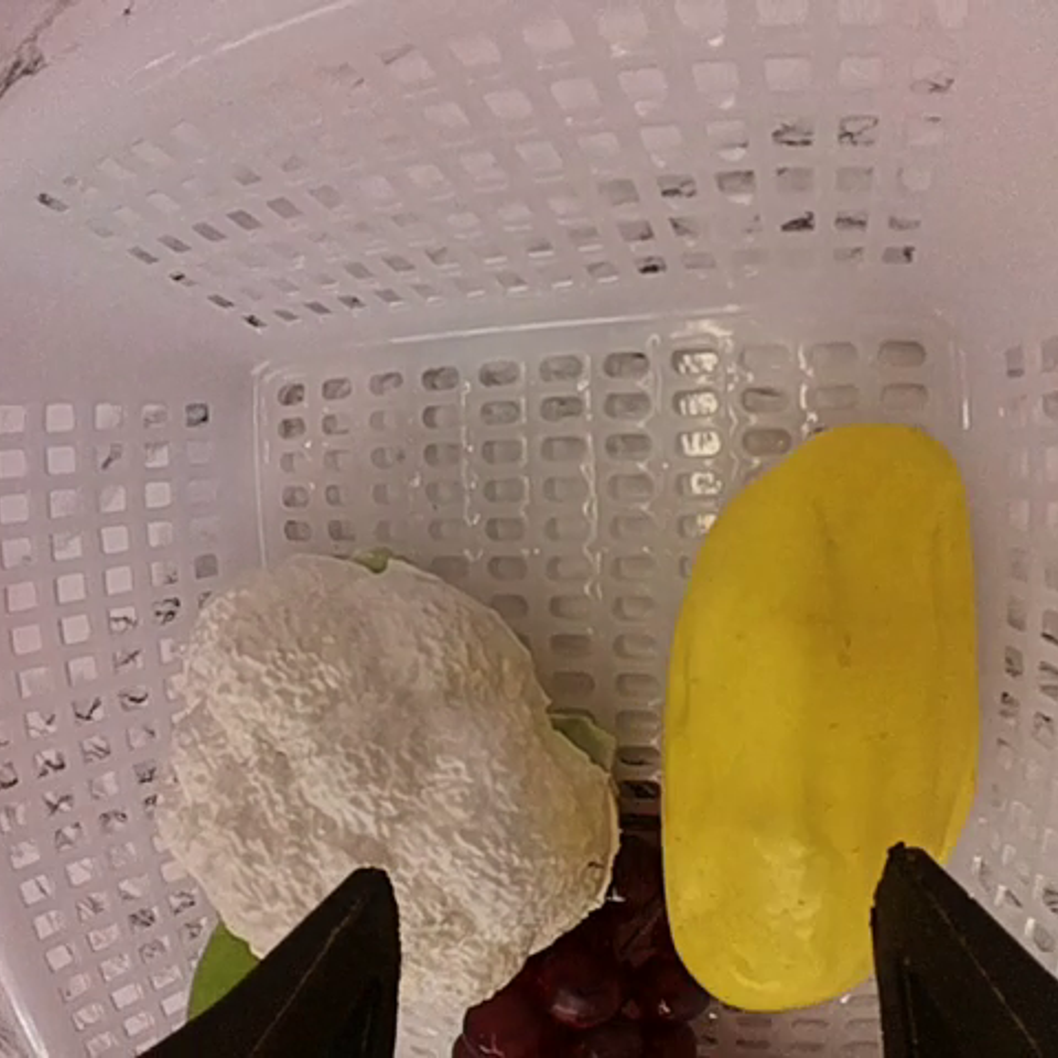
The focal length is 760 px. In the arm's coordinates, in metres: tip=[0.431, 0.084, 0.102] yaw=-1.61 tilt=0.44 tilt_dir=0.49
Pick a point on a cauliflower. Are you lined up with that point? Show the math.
Cauliflower: at (362, 728)
Spot straight below the gripper: (680, 784)
Error right in the image ≈ -0.053 m
Error up in the image ≈ 0.014 m
Image right, in the arm's axes = (cos(yaw), sin(yaw)) = (cos(-1.61), sin(-1.61)) = (-0.039, -0.999)
Image up, in the arm's axes = (-sin(yaw), cos(yaw)) = (0.999, -0.039)
Move = error right · image right + error up · image up = -0.053 · (-0.039, -0.999) + 0.014 · (0.999, -0.039) = (0.016, 0.052) m
Target = tip + move = (0.431, 0.084) + (0.016, 0.052) = (0.447, 0.136) m
Distance to move = √(0.016² + 0.052²) = 0.054 m
Lined up (within 0.02 m)? 0.054 ≥ 0.02, so no
